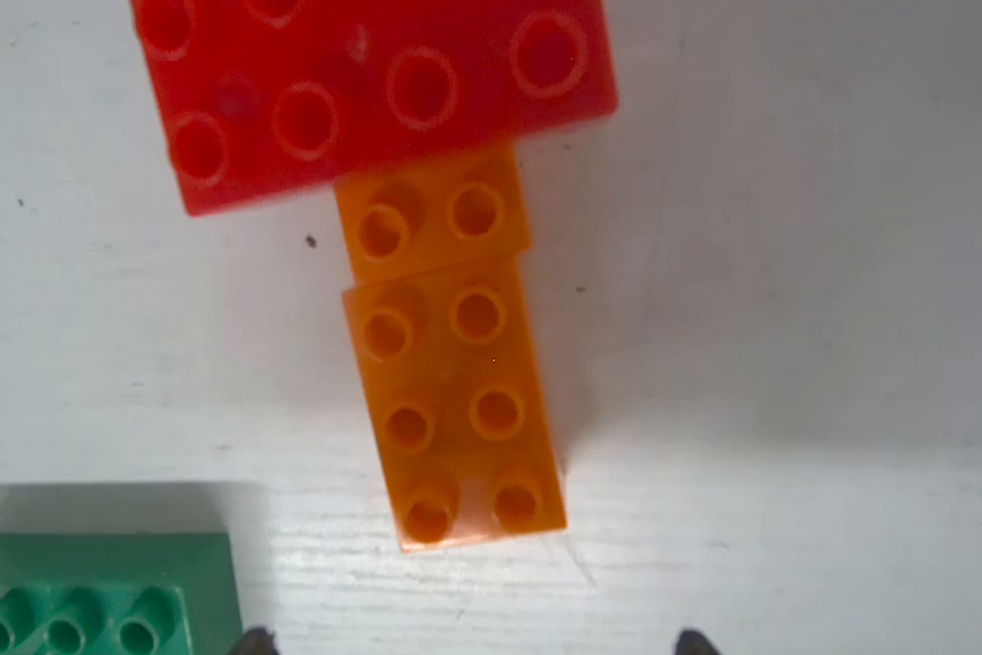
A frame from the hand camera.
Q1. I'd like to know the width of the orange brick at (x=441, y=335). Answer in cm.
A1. 3.0

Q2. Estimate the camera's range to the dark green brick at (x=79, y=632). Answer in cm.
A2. 12.9

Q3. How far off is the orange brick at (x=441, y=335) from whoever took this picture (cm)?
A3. 11.1

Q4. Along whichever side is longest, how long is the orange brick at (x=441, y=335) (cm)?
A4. 4.6

